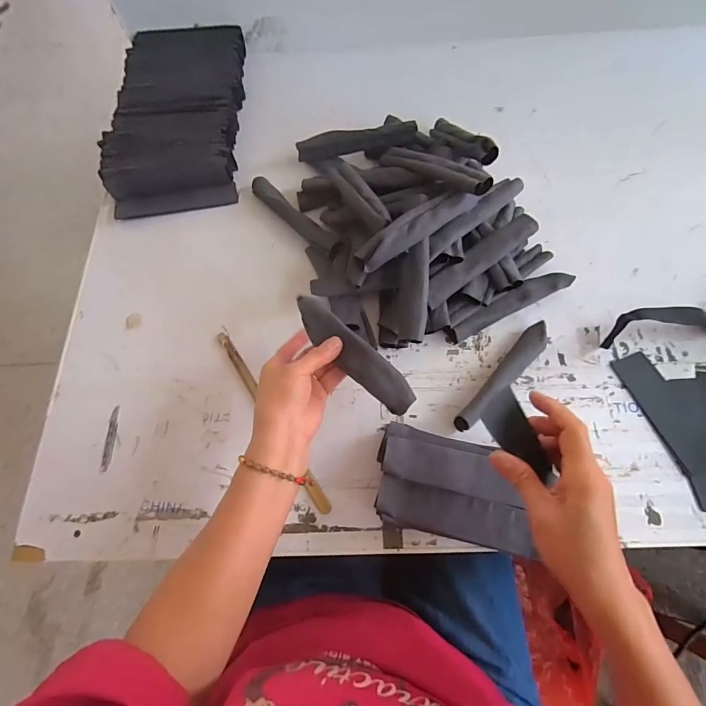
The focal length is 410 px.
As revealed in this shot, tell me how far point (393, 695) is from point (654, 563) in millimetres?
1207

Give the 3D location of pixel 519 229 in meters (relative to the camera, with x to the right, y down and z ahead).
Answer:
(0.222, -0.164, 0.544)

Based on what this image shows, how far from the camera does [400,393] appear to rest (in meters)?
0.393

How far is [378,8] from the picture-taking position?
0.804m

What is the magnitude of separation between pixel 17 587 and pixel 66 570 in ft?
0.427

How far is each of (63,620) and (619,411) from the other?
4.771ft

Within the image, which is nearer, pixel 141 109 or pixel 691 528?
pixel 691 528

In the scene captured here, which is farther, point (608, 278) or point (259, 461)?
point (608, 278)

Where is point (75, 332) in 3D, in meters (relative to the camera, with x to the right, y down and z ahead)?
(-0.388, -0.029, 0.570)

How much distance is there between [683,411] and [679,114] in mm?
533

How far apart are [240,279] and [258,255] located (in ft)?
0.151

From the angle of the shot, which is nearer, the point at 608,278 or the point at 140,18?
the point at 608,278

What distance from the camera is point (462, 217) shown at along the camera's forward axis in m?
0.528

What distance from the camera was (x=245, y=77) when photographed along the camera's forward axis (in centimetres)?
77.0

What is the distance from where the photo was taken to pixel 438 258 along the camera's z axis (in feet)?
1.726

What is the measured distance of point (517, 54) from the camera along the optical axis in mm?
811

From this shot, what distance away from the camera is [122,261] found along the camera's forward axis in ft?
1.979

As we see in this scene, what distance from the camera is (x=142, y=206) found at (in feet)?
2.107

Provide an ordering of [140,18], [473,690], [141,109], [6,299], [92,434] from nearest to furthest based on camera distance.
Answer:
[473,690] → [92,434] → [141,109] → [140,18] → [6,299]

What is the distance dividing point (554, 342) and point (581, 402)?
84mm

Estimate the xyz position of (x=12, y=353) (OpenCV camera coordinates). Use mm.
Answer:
(-1359, 1, 1628)

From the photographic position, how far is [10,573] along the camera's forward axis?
1.132 metres

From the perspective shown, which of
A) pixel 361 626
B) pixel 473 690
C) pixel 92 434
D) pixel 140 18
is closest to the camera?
pixel 473 690
